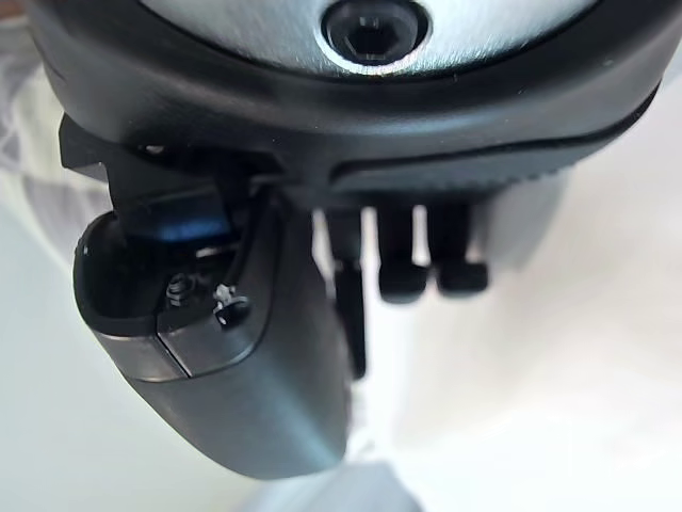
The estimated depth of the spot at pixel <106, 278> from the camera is 59 mm.
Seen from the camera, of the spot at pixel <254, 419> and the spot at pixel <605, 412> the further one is the spot at pixel <605, 412>.
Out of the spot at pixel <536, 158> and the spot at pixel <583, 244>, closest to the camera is the spot at pixel <536, 158>.
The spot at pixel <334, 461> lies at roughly 87 mm from the camera.
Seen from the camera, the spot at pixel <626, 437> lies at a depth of 126 mm.
